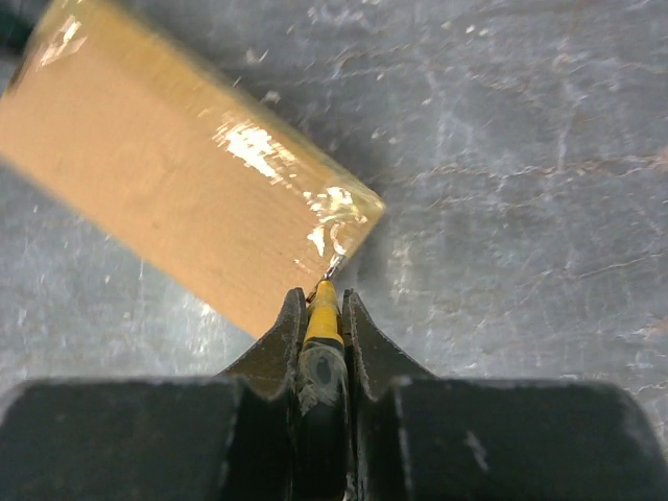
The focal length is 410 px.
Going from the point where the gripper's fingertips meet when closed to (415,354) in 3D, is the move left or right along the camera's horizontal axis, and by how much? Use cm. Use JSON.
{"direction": "right", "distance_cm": 5.5}

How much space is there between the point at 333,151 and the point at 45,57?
0.493 feet

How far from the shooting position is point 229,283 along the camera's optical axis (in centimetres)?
21.3

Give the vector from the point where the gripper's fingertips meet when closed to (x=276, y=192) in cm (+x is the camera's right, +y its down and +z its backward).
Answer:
(-2.5, -4.7, -5.1)

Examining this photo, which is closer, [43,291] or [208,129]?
[208,129]

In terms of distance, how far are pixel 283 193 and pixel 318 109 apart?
0.223 ft

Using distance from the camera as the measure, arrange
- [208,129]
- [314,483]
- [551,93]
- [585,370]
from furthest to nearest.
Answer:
[585,370]
[551,93]
[208,129]
[314,483]

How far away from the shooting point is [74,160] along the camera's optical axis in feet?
0.673

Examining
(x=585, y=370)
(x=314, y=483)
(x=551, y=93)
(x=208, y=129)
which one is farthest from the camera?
(x=585, y=370)

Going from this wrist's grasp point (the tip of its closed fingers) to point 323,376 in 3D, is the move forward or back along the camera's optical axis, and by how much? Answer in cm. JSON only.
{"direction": "back", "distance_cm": 6.5}

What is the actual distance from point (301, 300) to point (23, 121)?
178 mm

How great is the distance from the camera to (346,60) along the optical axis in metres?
0.232

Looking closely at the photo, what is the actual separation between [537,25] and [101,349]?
330mm

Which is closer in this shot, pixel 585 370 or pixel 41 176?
pixel 41 176

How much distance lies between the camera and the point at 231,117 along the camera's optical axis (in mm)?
195

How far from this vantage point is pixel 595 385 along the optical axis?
3.4 centimetres

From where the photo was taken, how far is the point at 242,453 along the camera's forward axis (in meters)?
0.043

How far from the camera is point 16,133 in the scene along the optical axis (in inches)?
8.00

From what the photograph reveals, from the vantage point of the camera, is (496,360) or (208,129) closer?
(208,129)

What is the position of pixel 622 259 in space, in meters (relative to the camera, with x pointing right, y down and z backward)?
(0.172, 0.005, -0.238)

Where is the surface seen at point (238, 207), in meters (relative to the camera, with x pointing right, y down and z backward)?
(-0.047, -0.022, -0.204)

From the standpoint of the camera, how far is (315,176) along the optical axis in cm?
19.6

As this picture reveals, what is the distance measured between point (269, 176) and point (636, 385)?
0.253 meters

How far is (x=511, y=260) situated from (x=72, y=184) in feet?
0.810

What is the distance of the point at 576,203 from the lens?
0.235m

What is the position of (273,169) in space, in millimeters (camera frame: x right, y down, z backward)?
(-28, -39, -198)

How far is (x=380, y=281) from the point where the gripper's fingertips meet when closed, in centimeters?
10.5
